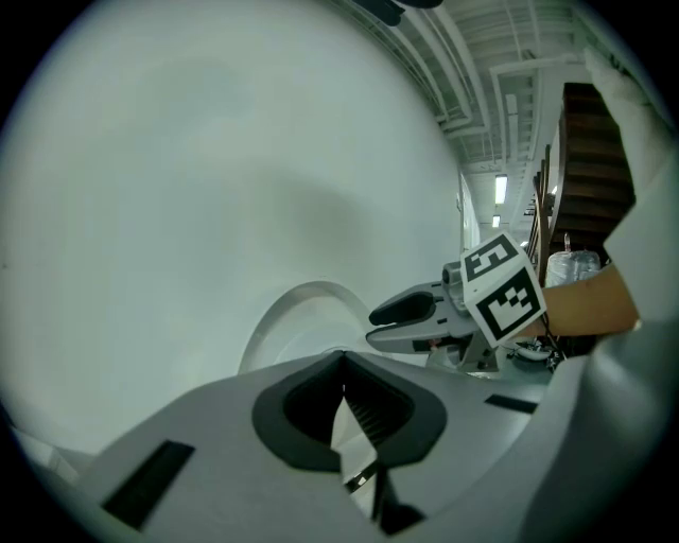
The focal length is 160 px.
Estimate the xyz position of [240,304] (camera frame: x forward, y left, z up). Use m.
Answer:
(0.257, 0.179, -0.060)

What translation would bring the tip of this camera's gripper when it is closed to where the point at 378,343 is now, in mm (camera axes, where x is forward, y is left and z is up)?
(54, -33, -24)

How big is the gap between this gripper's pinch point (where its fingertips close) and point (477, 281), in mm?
124

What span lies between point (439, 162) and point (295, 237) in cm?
139.6

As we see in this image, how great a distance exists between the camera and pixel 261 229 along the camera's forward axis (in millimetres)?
280

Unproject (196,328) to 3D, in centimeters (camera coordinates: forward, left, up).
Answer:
(20.7, 24.0, -9.5)

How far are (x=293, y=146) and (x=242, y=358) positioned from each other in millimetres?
432

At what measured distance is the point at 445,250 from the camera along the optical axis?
1.092 m

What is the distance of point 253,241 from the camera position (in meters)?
0.272

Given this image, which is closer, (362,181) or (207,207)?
(207,207)

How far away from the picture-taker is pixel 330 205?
38.0 cm

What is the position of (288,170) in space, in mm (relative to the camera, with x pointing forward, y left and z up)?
(301, 112, 218)

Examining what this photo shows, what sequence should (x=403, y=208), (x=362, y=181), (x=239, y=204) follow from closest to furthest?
(x=239, y=204) < (x=362, y=181) < (x=403, y=208)

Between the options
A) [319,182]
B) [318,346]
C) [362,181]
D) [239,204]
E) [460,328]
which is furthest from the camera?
[362,181]

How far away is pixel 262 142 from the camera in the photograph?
10.17 inches

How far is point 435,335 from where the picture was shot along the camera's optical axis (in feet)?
0.447

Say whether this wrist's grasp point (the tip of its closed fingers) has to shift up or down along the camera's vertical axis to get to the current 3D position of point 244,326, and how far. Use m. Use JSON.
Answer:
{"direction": "down", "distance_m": 0.045}

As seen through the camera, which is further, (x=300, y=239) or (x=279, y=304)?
(x=300, y=239)

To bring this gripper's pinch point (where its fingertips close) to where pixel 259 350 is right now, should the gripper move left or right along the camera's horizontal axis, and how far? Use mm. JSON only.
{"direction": "left", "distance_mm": 142}

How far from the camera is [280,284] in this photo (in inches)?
12.04

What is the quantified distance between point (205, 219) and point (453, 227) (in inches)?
67.81

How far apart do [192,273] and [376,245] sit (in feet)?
1.542

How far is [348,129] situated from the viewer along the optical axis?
1.312 feet

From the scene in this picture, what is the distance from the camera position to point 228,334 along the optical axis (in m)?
0.240

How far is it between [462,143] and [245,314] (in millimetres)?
2699

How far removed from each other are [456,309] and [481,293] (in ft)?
0.153

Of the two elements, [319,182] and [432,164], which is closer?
[319,182]
